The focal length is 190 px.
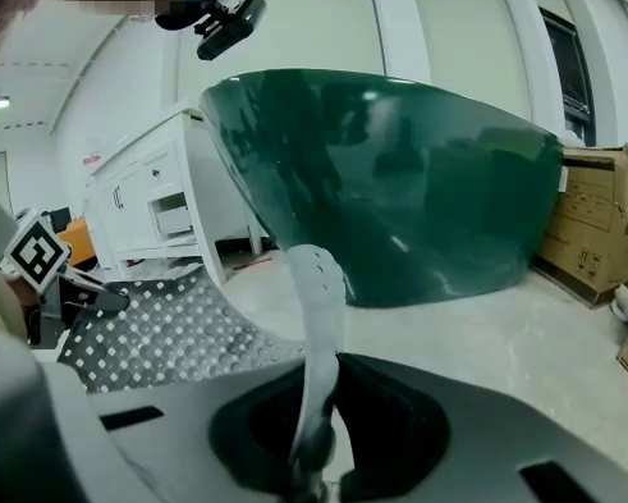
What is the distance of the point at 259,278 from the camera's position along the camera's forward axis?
87.8 cm

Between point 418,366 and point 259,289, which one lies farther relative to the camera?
point 259,289

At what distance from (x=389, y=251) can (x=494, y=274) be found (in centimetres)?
38.3

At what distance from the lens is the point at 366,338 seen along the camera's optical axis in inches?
17.61

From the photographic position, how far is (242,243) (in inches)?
51.18

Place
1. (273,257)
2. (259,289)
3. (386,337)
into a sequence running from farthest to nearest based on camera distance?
(273,257) → (259,289) → (386,337)

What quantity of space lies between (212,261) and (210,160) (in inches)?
18.41

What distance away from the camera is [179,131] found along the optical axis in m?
0.623

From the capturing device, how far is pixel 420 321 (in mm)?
461

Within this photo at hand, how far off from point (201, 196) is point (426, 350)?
95.3 cm

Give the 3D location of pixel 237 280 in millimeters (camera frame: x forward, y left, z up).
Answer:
(882, 362, -137)

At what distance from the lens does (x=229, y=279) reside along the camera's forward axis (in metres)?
0.912

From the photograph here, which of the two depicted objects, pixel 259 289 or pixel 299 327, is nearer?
pixel 299 327

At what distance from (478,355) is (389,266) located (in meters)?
0.304

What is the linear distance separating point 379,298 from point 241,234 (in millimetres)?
1029

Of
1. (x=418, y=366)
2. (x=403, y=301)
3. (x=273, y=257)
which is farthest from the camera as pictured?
(x=273, y=257)

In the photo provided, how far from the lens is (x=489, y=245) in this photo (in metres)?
0.402

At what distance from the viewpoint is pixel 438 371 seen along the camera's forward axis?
0.313 metres

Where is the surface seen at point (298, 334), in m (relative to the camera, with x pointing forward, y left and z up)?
(0.499, 0.044, -0.224)

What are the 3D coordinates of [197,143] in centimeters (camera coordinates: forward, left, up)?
(71.7, 50.6, 45.9)

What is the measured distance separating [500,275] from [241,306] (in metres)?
0.891

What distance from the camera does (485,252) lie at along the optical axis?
41.5 centimetres

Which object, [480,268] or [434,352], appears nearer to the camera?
[434,352]
